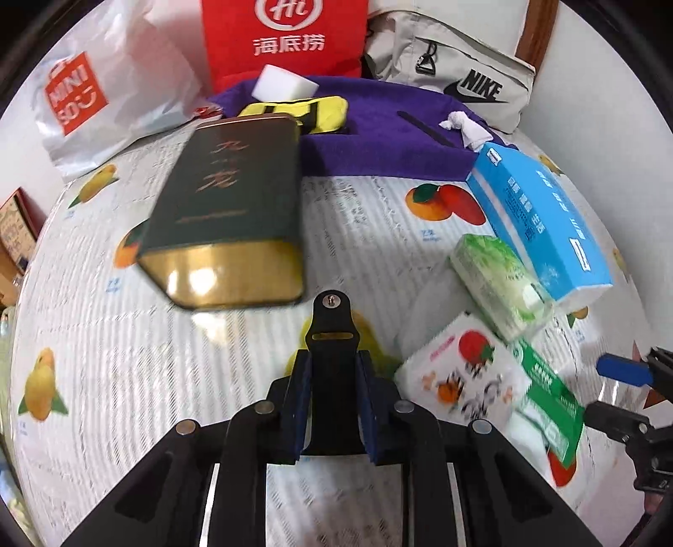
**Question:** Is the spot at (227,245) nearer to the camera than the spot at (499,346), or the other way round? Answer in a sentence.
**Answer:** Comparing the spot at (499,346) and the spot at (227,245), the smaller distance from the camera belongs to the spot at (227,245).

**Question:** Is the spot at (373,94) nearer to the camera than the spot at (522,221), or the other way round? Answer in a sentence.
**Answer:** Comparing the spot at (522,221) and the spot at (373,94), the smaller distance from the camera belongs to the spot at (522,221).

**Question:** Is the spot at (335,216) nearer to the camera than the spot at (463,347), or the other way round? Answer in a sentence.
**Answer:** Comparing the spot at (463,347) and the spot at (335,216), the smaller distance from the camera belongs to the spot at (463,347).

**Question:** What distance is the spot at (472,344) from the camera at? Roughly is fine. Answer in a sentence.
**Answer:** The picture puts the spot at (472,344) at a depth of 12 centimeters.

